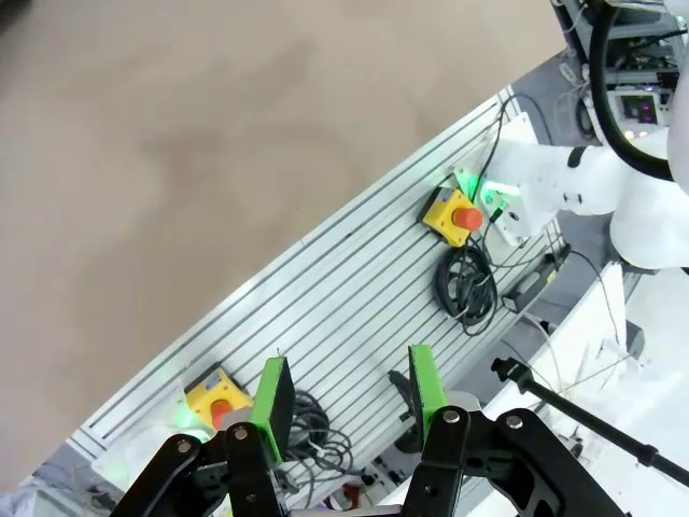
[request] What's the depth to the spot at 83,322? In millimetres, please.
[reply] 353
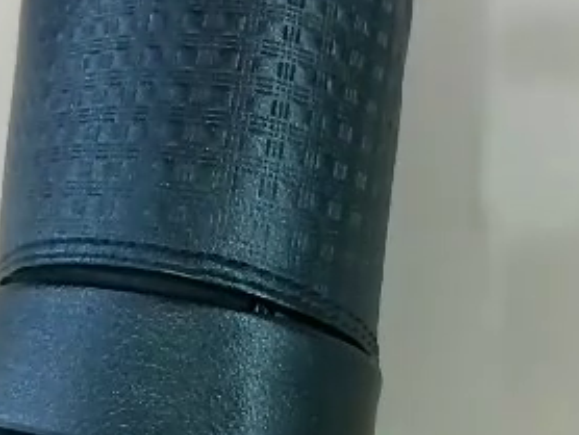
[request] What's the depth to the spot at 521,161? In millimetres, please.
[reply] 208
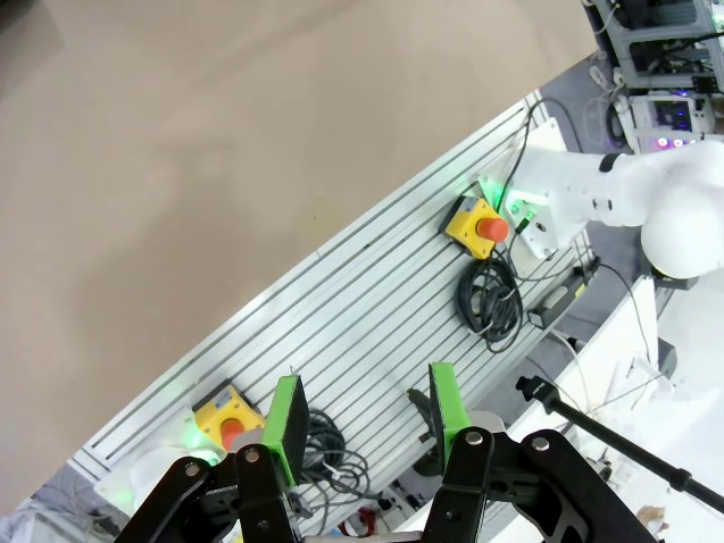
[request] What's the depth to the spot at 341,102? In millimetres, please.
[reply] 417
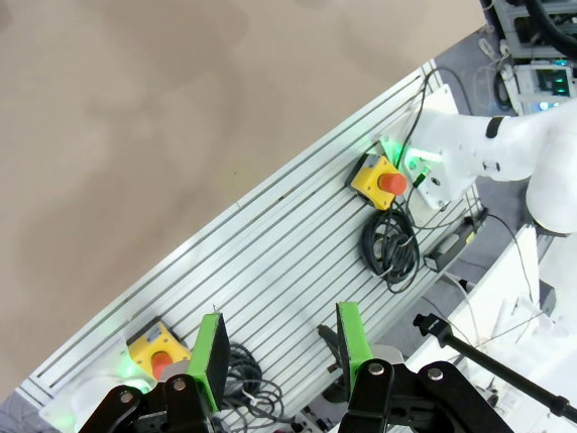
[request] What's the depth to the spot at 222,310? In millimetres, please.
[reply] 616
